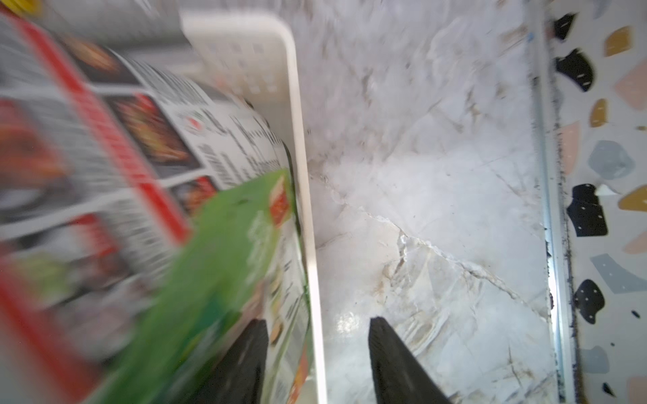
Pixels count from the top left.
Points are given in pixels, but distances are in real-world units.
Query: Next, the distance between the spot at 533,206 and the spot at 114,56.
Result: 13.0 inches
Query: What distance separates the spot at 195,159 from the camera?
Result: 3.2 inches
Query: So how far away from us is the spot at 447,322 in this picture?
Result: 9.0 inches
